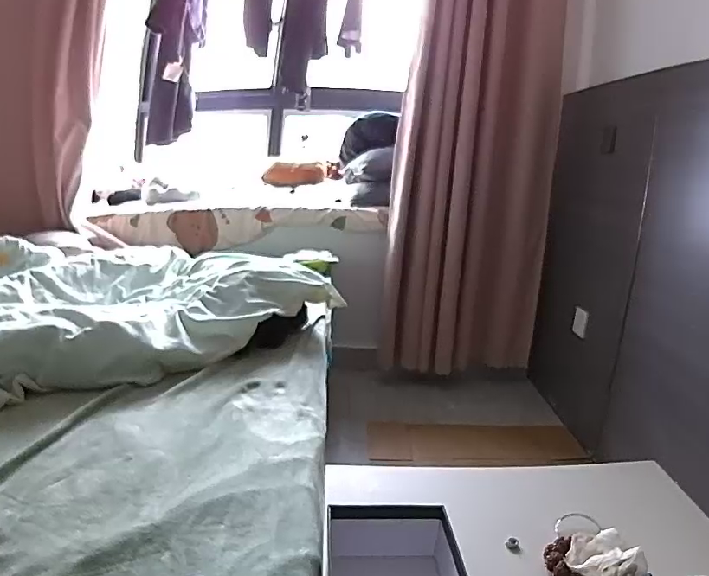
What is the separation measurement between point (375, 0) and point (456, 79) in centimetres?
116.7

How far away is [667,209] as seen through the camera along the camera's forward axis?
118.8cm

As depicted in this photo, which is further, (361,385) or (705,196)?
(361,385)

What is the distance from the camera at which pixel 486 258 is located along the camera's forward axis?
77.30 inches

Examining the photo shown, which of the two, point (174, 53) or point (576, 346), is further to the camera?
point (174, 53)

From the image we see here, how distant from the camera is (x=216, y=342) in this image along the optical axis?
3.080ft

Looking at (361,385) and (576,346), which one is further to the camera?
(361,385)

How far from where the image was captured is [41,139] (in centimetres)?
178.1

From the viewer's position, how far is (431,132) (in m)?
1.830

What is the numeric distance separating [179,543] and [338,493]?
182 mm

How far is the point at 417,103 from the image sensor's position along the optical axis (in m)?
1.810

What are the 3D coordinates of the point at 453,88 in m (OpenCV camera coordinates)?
(0.317, -0.725, 1.792)

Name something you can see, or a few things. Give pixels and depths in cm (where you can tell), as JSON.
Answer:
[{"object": "green cover", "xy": [89, 481], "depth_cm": 54.3}, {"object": "open black box", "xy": [394, 575], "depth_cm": 41.3}, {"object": "small ring", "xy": [511, 542]}]

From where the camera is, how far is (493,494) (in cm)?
54.8

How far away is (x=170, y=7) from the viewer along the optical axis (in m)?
2.060

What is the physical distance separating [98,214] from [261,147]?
3.610 feet

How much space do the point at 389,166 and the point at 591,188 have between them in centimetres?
75.6

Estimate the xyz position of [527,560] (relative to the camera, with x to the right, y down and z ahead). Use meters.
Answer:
(0.161, 0.254, 0.433)
